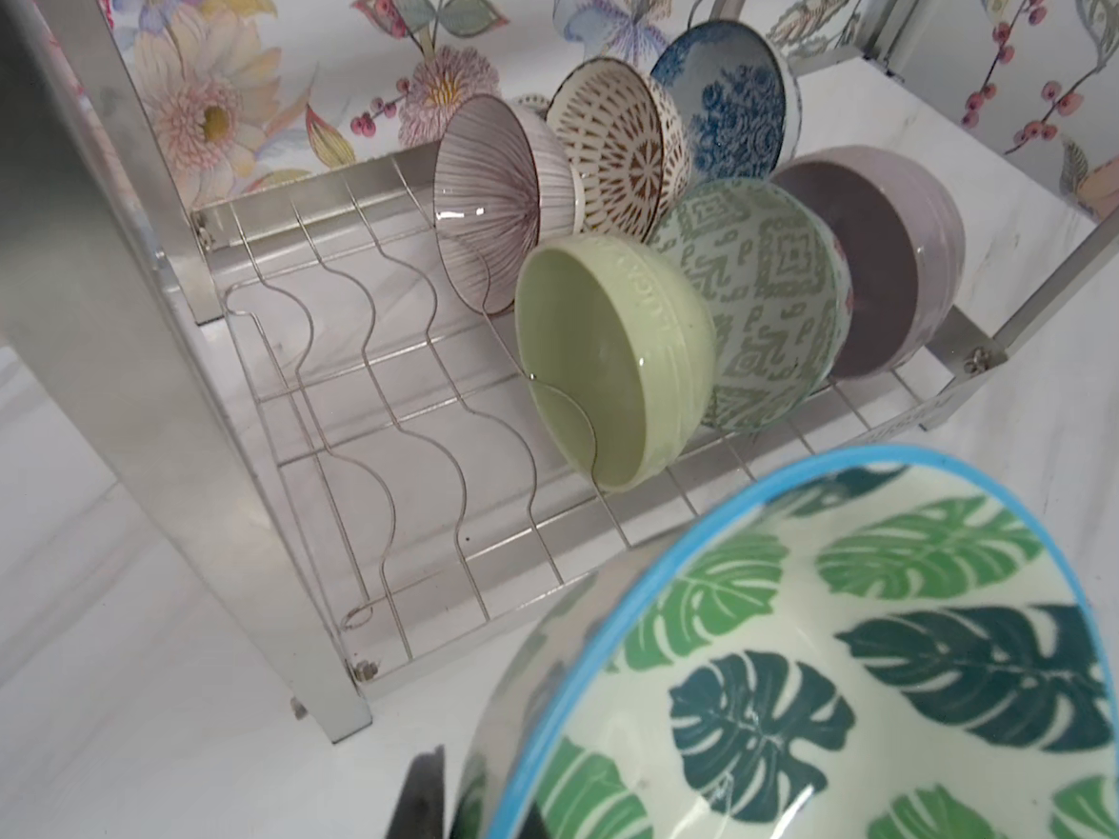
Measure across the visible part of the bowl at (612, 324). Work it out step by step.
Real span ≈ 9.9 cm
Opposite edges: (581, 236), (657, 472)
Span in pixels = √((657 - 581)² + (472 - 236)²) = 248 px
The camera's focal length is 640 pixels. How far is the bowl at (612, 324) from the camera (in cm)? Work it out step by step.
Distance from the camera = focal length · real span / span in pixels = 640 · 9.9 / 248 = 25.5 cm
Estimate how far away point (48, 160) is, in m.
0.066
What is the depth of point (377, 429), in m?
0.386
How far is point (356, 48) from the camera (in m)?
0.445
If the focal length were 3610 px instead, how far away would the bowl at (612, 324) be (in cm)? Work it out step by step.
Distance from the camera = focal length · real span / span in pixels = 3610 · 9.9 / 248 = 144.1 cm
